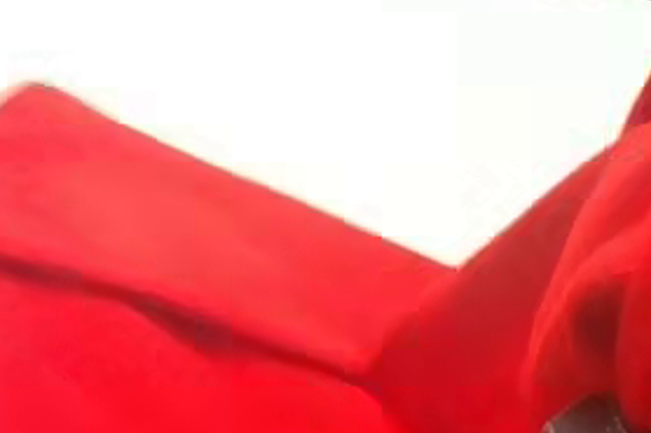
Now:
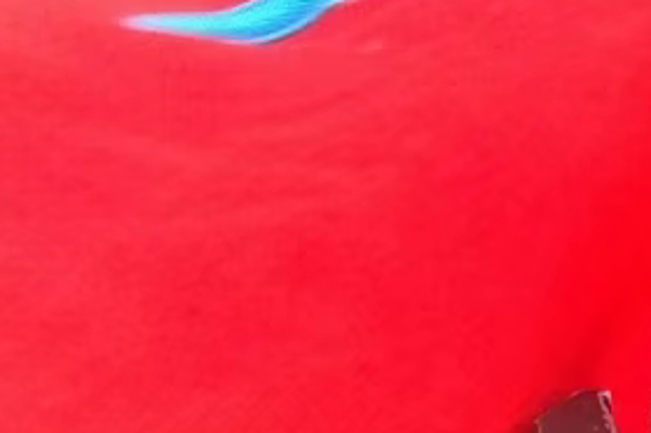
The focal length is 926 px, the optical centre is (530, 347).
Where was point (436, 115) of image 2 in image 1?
out of view
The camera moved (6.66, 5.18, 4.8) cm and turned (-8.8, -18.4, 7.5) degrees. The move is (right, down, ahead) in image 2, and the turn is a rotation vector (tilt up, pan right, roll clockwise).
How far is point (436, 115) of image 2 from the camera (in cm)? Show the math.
In image 1: out of view, so can't triangulate
Depth by eye ≈ 11.9 cm
